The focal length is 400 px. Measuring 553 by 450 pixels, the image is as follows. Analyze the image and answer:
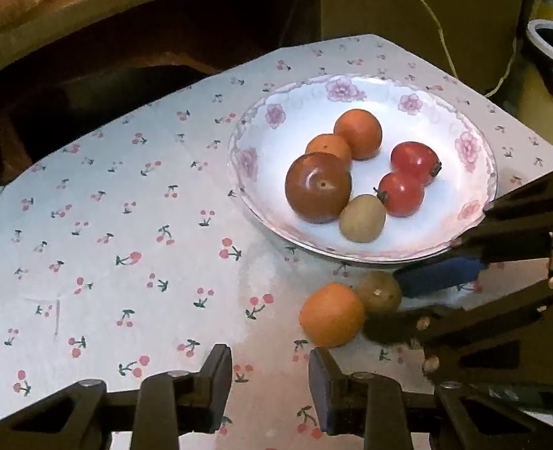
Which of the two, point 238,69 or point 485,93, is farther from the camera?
point 485,93

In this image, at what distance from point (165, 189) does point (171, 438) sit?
0.792 ft

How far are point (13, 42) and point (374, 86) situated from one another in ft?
0.96

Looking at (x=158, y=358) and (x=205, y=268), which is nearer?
(x=158, y=358)

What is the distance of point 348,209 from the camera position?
234 mm

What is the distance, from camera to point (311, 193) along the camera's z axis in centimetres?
23.2

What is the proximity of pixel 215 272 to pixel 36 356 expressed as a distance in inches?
5.05

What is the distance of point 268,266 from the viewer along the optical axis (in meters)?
0.25

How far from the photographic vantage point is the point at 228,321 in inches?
8.86

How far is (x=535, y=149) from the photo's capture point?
0.30 meters

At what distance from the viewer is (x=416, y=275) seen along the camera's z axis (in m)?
0.21

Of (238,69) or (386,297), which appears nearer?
(386,297)

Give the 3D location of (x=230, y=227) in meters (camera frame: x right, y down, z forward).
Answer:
(-0.030, 0.001, 0.267)

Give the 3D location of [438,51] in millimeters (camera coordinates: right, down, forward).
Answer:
(234, -256, 514)

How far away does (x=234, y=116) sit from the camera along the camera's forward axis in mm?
345

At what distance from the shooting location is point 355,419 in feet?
0.34

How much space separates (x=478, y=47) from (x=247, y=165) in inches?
20.15

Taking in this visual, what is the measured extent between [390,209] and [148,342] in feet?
0.55

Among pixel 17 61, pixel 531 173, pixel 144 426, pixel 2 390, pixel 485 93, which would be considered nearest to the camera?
pixel 144 426

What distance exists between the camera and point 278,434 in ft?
0.60

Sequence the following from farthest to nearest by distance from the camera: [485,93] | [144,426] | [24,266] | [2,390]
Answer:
[485,93]
[24,266]
[2,390]
[144,426]

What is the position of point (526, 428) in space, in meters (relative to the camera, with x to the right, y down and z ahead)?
(0.053, 0.041, 0.065)

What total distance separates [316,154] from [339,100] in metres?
0.10
